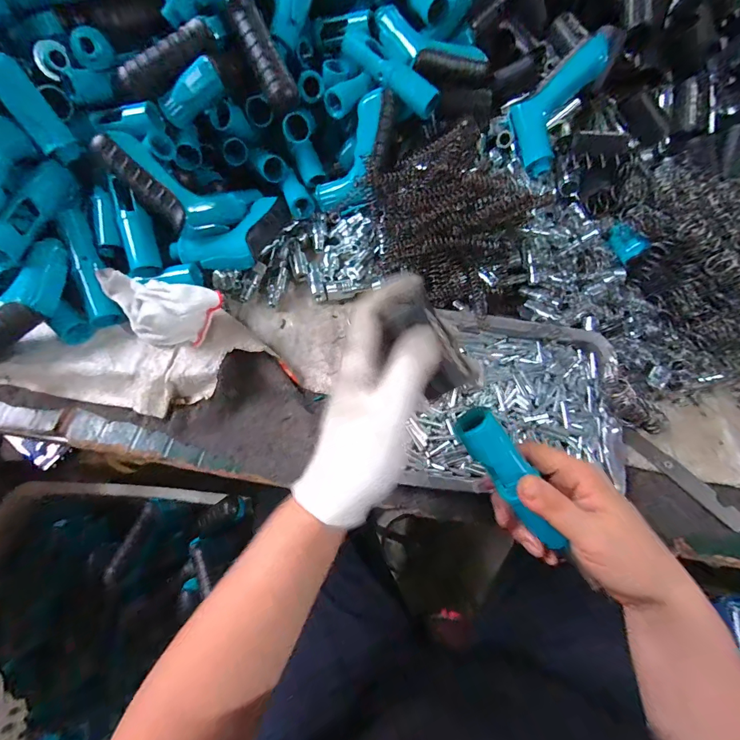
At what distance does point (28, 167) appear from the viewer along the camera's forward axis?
36.6 centimetres

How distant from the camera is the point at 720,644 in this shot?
24.4cm

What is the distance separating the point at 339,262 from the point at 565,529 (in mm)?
365

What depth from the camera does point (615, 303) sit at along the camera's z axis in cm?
43.1

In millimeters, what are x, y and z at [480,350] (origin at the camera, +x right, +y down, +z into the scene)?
(116, -20, 405)

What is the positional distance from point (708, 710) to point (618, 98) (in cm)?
60.7

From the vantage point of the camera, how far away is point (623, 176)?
43.8cm

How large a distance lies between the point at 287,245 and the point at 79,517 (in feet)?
1.581

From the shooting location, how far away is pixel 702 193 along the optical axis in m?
0.385

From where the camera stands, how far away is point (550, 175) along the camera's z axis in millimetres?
480

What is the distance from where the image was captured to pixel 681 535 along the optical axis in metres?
0.364

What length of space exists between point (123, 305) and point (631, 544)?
457 mm

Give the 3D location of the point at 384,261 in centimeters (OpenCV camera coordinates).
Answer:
(1.7, -13.0, 45.8)

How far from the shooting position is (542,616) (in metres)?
0.486

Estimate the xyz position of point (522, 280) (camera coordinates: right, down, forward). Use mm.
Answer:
(181, -106, 455)

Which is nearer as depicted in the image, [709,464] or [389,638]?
[709,464]

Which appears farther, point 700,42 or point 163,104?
point 700,42

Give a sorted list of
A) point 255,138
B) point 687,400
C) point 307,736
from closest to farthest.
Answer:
point 307,736 → point 687,400 → point 255,138

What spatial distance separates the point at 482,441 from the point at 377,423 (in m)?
0.086

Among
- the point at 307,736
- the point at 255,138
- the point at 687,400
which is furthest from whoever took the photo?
the point at 255,138

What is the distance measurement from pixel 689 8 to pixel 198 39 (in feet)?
1.845

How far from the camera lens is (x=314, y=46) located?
46.2 centimetres
